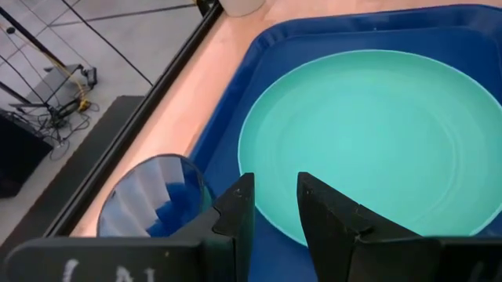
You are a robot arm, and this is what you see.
Which side of the frame should the arm head for if it wants to touch the blue cup at (161, 195): left or right?
[a] left
[b] right
Answer:
[a]
Which border of the frame, left or right, lies furthest from the blue cup at (161, 195)?
[a] left
[b] right
Answer:
[b]
